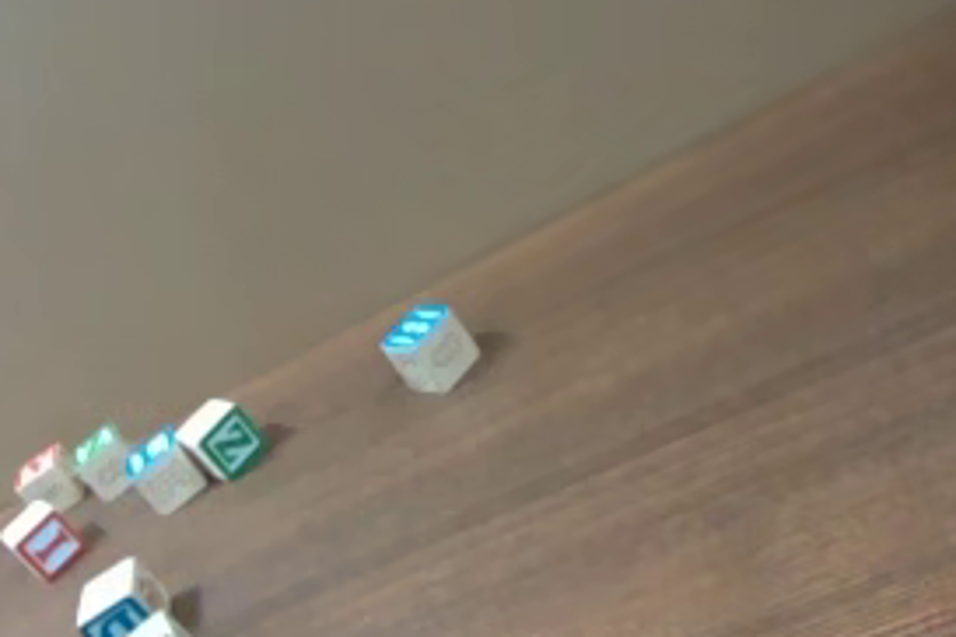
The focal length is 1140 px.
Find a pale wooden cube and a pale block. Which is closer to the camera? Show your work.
Pale wooden cube: at (120, 596), depth ≈ 49.3 cm
Pale block: at (166, 477), depth ≈ 60.0 cm
Depths: 49.3 < 60.0
Closer: pale wooden cube
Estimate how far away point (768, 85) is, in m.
0.599
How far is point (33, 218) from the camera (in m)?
0.660
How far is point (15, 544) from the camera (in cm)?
61.9
